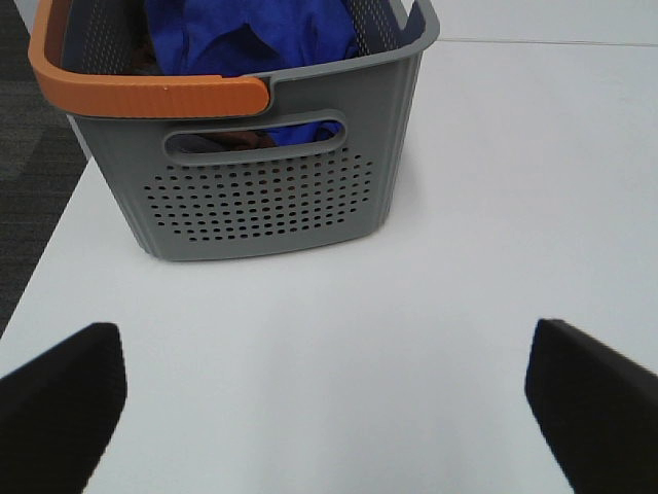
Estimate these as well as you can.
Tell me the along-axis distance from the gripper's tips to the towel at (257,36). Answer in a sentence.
Looking down the gripper's axis, the fingertips are behind the towel at (257,36) by 39.8 centimetres.
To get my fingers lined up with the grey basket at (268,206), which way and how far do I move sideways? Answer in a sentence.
The lateral move that lines the hand up with the grey basket at (268,206) is 4.1 centimetres to the left.
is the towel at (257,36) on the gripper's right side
no
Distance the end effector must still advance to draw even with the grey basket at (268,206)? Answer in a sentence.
The remaining forward travel before the fingers are even with the grey basket at (268,206) is 26.9 centimetres.
